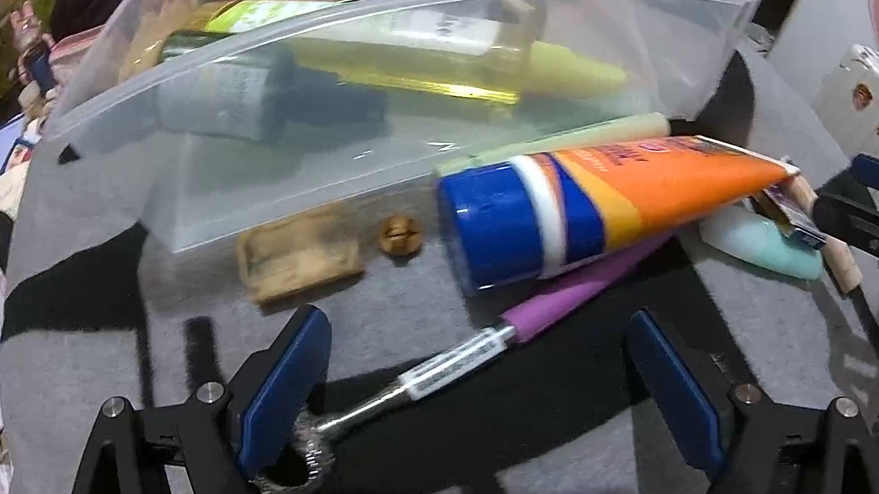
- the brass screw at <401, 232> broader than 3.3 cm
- Nope
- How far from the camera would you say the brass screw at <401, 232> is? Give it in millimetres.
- 124 mm
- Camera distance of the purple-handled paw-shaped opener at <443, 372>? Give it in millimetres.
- 102 mm
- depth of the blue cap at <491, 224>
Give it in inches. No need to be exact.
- 4 in
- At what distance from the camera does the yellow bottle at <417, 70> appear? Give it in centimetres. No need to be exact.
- 11 cm
